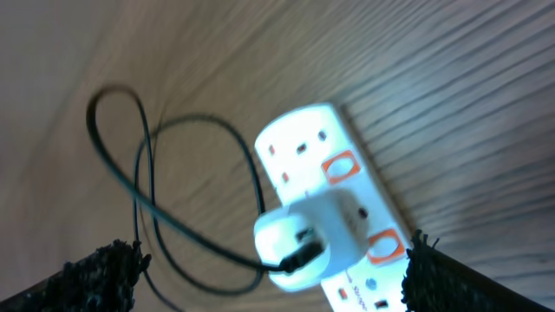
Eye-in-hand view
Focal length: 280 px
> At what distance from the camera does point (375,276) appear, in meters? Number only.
0.171
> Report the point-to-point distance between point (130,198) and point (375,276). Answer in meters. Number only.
0.330
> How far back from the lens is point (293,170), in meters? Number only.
0.197
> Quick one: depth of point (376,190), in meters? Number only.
0.173
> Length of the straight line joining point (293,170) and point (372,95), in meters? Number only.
0.073
